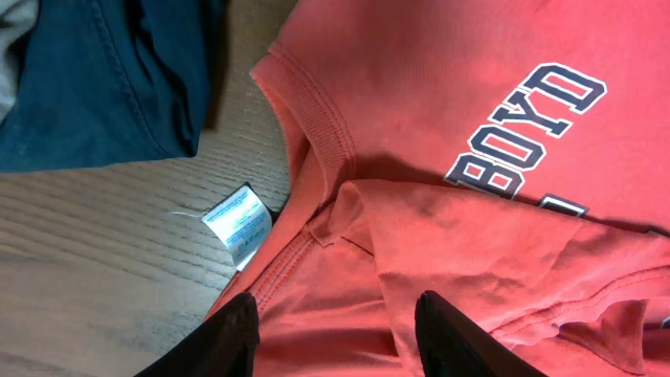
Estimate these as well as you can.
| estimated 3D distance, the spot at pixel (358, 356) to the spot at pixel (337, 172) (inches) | 4.3 |
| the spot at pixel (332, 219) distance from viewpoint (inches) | 6.9 |
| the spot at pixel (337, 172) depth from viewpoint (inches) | 7.0 |
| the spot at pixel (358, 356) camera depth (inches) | 7.8 |
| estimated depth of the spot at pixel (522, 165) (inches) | 7.7 |
